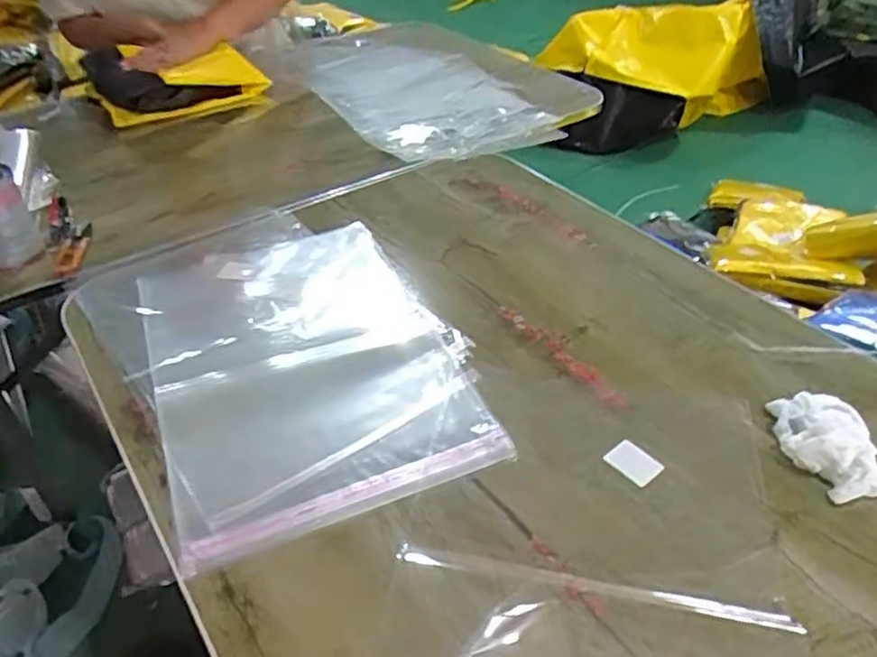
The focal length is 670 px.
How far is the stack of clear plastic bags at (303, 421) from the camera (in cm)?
63.1
